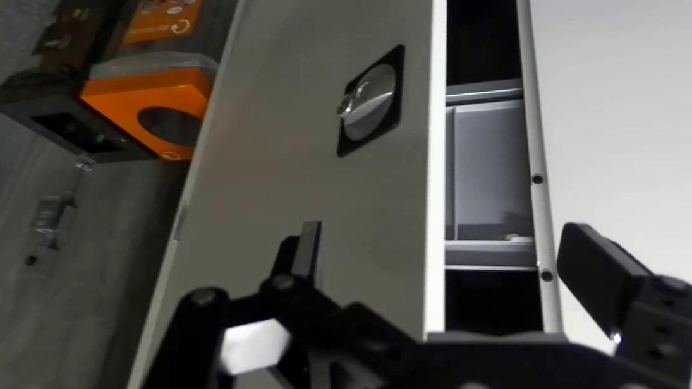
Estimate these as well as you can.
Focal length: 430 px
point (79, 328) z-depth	115.0 cm
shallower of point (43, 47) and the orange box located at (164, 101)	The orange box located at (164, 101)
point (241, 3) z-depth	98.4 cm
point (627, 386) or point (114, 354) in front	Point (627, 386)
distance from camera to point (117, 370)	107.4 cm
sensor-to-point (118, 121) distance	111.6 cm
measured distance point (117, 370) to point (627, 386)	123.3 cm
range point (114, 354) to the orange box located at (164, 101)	63.7 cm
